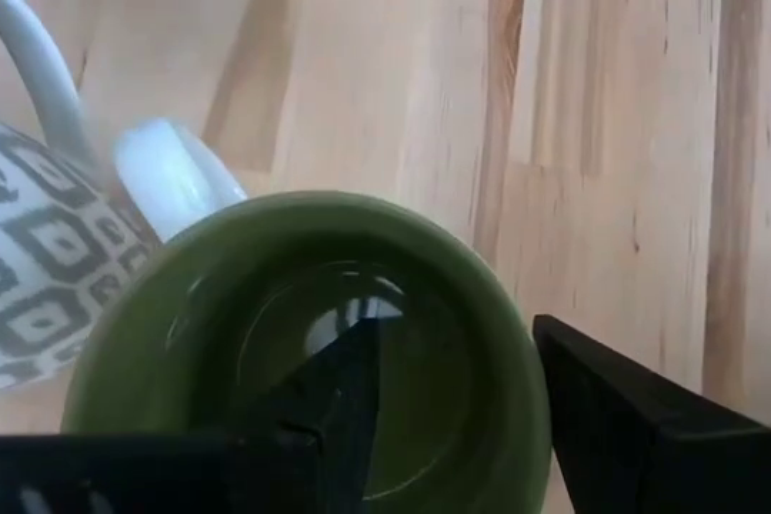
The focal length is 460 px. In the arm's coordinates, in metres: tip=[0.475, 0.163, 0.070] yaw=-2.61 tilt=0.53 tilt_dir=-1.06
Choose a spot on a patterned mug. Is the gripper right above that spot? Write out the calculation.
Patterned mug: at (9, 244)
Spot straight below the gripper: (441, 337)
Error right in the image ≈ -0.098 m
Error up in the image ≈ 0.019 m
Image right, in the arm's axes = (cos(yaw), sin(yaw)) = (cos(-2.61), sin(-2.61)) = (-0.862, -0.507)
Image up, in the arm's axes = (-sin(yaw), cos(yaw)) = (0.507, -0.862)
Move = error right × image right + error up × image up = -0.098 × (-0.862, -0.507) + 0.019 × (0.507, -0.862) = (0.094, 0.033) m
Target = tip + move = (0.475, 0.163) + (0.094, 0.033) = (0.569, 0.196) m
Distance to move = √(0.094² + 0.033²) = 0.100 m
Lined up (within 0.02 m)? 0.100 ≥ 0.02, so no
